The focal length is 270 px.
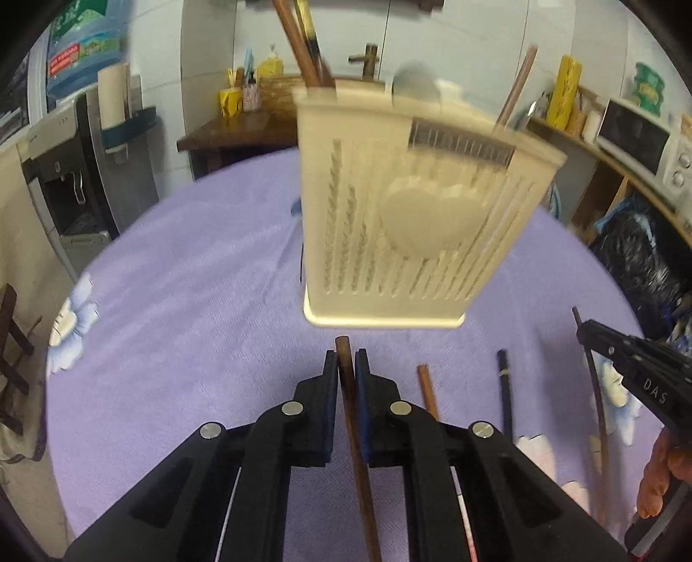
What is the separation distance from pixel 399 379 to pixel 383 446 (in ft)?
0.374

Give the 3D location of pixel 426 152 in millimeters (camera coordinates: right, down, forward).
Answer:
(35, -60, 102)

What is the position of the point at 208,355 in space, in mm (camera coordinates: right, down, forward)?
(-99, 47, 168)

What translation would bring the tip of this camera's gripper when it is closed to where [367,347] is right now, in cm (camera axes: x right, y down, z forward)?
(1.5, 0.7, 5.8)

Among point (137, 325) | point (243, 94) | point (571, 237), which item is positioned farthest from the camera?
point (243, 94)

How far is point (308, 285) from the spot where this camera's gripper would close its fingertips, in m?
0.066

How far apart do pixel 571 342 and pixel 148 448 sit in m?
0.385

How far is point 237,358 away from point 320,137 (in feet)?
0.488

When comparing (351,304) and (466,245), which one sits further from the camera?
(351,304)

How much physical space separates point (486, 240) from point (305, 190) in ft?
0.352

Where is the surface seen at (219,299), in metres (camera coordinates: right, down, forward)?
(-0.104, 0.008, 0.201)

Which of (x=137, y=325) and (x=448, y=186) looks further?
(x=137, y=325)

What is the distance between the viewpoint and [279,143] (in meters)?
0.589

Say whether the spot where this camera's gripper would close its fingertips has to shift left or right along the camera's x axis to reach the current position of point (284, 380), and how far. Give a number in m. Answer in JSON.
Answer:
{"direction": "left", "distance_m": 0.040}

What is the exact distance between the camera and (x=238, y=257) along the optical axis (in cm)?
23.5

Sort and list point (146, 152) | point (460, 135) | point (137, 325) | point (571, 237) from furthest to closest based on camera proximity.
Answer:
point (146, 152)
point (571, 237)
point (137, 325)
point (460, 135)

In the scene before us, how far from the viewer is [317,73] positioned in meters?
0.102

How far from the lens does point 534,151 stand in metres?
0.094

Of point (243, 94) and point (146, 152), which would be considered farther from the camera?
point (243, 94)

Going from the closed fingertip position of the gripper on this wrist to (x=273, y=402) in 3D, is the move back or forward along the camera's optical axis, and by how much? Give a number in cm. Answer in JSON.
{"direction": "forward", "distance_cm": 2.3}

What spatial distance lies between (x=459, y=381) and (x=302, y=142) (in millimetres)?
182

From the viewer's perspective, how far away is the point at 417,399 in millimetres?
165

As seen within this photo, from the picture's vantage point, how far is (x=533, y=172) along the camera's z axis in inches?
4.06

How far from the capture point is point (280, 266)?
0.761 ft

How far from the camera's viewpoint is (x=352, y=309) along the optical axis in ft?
0.635

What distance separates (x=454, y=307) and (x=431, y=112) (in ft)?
0.483

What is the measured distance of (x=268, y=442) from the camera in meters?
0.061
